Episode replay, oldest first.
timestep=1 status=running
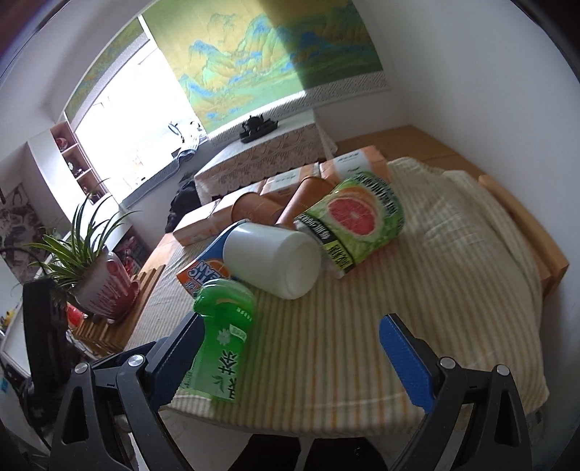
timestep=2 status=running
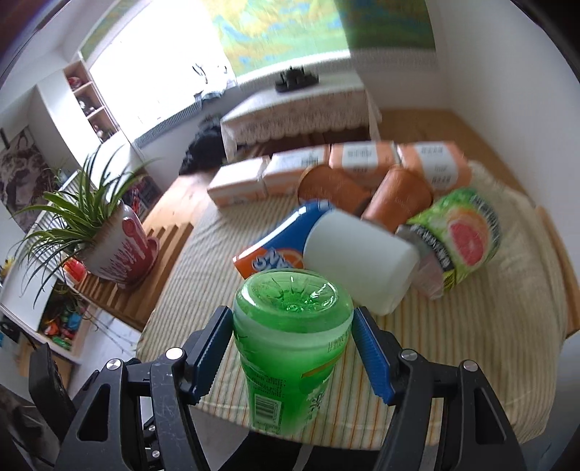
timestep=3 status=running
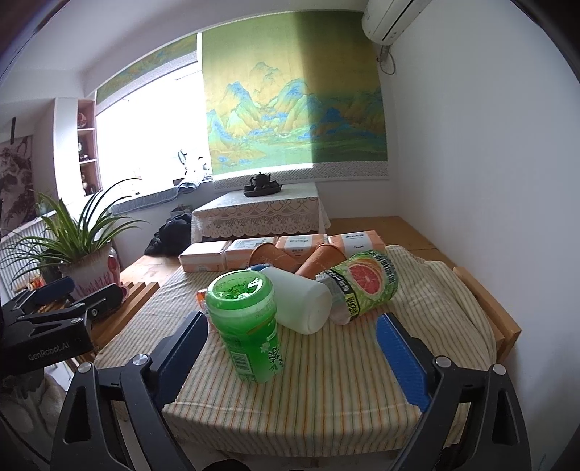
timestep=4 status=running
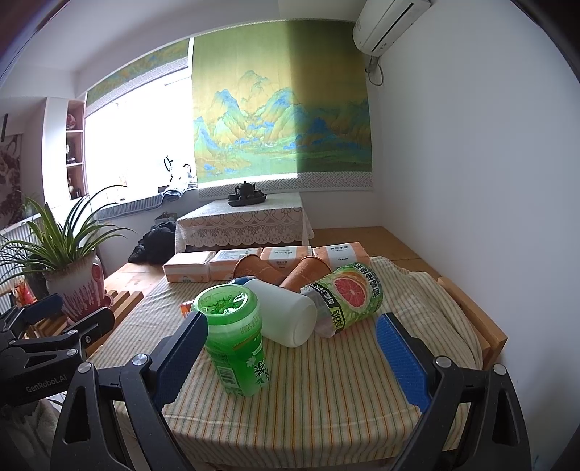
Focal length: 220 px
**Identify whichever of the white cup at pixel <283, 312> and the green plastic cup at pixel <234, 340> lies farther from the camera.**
The white cup

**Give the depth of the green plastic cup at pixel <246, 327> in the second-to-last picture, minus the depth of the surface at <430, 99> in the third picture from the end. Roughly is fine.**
-92cm

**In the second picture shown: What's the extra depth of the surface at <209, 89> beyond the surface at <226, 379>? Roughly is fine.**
About 117cm

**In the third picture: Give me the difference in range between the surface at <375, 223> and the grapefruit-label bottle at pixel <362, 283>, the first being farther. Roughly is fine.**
About 140cm

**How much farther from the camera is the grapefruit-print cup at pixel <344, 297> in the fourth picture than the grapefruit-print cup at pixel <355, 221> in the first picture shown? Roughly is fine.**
7cm

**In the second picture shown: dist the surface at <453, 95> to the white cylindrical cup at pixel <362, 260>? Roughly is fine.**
About 174cm

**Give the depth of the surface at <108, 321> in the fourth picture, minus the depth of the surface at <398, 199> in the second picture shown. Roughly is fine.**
-10cm

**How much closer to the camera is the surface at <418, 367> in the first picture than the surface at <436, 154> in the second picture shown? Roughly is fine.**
20cm

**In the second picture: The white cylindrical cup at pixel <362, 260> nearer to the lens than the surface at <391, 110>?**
Yes

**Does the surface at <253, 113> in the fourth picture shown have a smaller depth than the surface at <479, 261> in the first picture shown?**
No

